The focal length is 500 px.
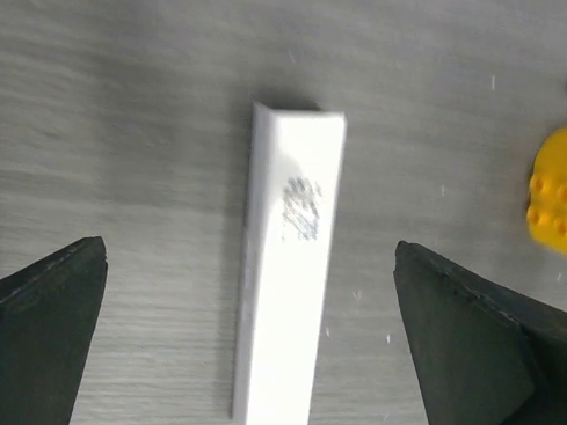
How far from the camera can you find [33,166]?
0.175 meters

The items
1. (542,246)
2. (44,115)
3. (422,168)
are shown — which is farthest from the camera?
(542,246)

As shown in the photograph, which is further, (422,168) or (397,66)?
(422,168)

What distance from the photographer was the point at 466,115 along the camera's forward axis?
0.228 m

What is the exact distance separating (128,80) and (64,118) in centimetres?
2.6

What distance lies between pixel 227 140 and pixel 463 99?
10.8 cm

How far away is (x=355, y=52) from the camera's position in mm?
201

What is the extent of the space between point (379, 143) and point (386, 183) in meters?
0.019

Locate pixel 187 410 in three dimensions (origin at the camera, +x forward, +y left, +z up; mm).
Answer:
(231, 45, -91)

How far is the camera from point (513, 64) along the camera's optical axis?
0.746 ft

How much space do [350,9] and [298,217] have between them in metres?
0.084

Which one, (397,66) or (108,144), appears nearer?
(108,144)

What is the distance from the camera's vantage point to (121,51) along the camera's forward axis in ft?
0.566

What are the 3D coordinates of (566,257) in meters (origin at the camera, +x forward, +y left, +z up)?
(0.278, -0.152, -0.024)

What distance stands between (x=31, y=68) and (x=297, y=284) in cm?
12.4

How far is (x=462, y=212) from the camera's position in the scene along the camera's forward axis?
0.245 m

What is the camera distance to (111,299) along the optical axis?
0.201 m

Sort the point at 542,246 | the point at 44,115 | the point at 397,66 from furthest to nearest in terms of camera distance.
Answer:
1. the point at 542,246
2. the point at 397,66
3. the point at 44,115

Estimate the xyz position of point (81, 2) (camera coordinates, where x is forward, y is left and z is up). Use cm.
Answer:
(16.3, 6.9, 7.1)

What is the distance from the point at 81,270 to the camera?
128mm

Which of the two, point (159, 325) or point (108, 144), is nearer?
point (108, 144)

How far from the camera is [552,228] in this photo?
9.70 inches
